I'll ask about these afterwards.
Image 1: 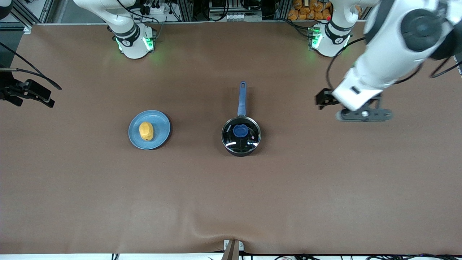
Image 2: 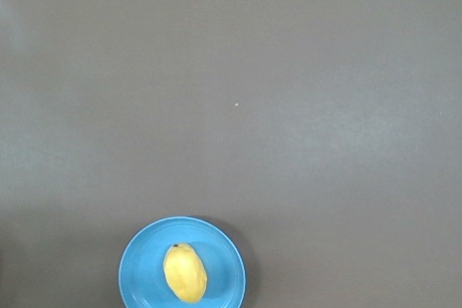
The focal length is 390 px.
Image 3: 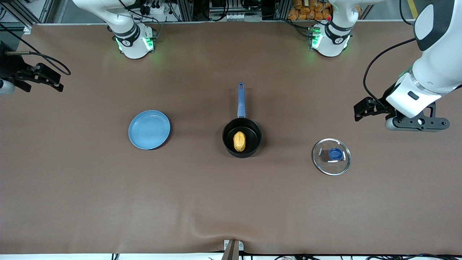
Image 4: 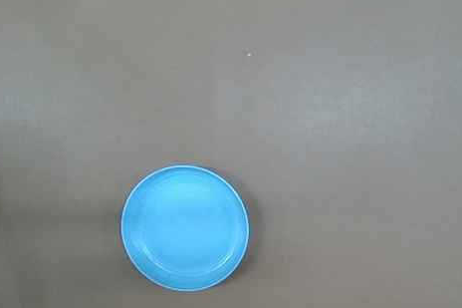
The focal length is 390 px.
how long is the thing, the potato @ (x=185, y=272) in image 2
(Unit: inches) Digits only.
3.5
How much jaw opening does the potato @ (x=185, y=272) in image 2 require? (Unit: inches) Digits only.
2.2
